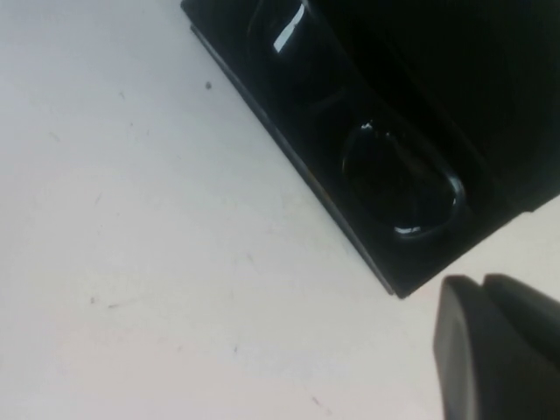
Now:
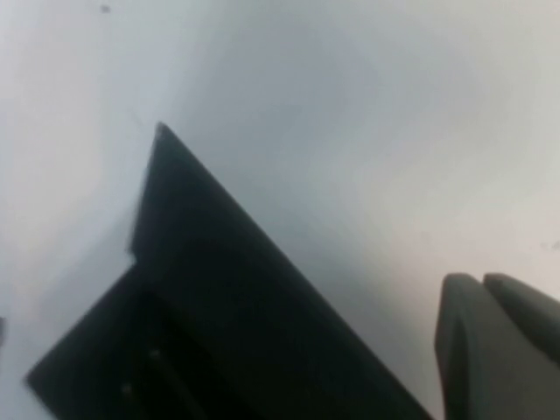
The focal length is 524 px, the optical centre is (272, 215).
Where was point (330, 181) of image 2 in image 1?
out of view
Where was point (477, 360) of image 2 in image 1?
on the gripper
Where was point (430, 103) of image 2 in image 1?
out of view
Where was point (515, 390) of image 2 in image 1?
on the gripper
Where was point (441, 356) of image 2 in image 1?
on the gripper
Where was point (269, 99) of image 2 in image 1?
out of view
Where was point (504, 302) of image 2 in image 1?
on the gripper
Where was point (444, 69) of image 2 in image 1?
out of view
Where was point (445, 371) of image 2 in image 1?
on the gripper
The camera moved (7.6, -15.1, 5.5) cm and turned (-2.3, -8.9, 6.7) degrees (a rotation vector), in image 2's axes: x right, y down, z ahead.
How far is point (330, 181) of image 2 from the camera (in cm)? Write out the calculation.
Same point in image 1: out of view, so can't triangulate
Depth ~ 19.1 cm
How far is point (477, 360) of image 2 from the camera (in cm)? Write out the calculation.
Same point in image 1: it moves with the camera, so can't triangulate
Depth ~ 8.1 cm
